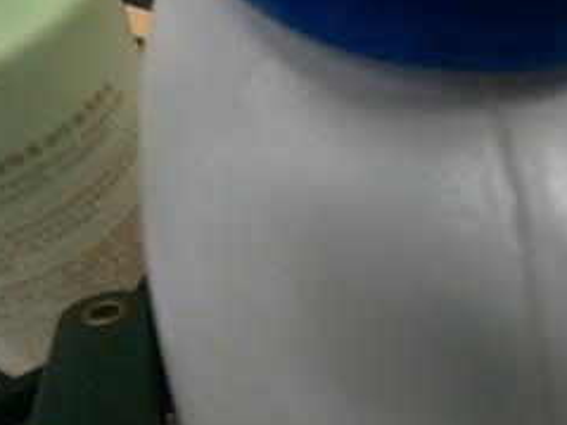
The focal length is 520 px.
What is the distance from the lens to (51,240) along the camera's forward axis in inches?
4.55

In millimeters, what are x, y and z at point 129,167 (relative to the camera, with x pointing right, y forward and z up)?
(-32, 111, 10)

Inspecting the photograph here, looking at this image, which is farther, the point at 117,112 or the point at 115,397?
the point at 117,112

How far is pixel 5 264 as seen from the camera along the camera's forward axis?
0.115 metres

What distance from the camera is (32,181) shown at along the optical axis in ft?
0.339

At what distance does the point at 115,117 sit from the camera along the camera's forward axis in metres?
0.104

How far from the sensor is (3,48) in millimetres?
87

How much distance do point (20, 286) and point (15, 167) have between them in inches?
1.36

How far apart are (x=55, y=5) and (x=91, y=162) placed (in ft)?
0.104

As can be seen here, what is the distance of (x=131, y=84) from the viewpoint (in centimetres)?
9.4

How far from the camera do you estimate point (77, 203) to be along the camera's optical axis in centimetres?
11.4

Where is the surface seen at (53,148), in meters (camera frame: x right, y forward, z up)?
(-0.043, 0.102, 0.012)

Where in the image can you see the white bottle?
(475,281)

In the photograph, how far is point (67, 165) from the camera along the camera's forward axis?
10.7 cm

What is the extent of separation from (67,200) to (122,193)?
0.046 ft

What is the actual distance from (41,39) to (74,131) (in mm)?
19
